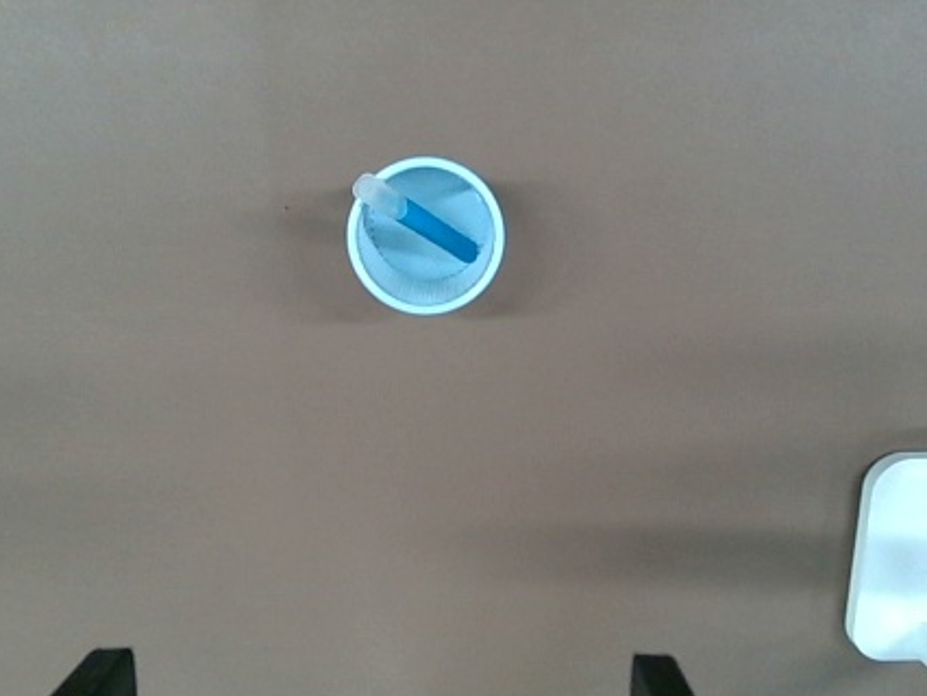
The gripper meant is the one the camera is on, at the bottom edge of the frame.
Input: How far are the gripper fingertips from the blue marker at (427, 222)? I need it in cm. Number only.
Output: 38.2
